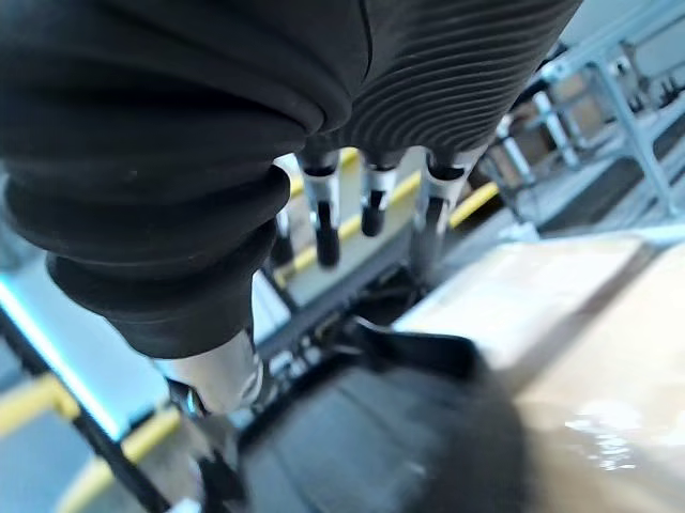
### Please report the distance between the lens and the spot at pixel (231, 383). Use centimetres. Digits only.
10

### What's the straight distance from the spot at pixel (306, 39) over to the spot at pixel (152, 221), in centimetres? Digits only.
3

### the depth at the spot at pixel (583, 484), in centimetres? Digits only.
12

### How far off is the spot at pixel (306, 39) from whoever took this picture, in centimetres? Digits only.
4

### Calculate the distance from the spot at pixel (219, 261) to the spot at pixel (515, 81). Use centimetres. Digits only.
7

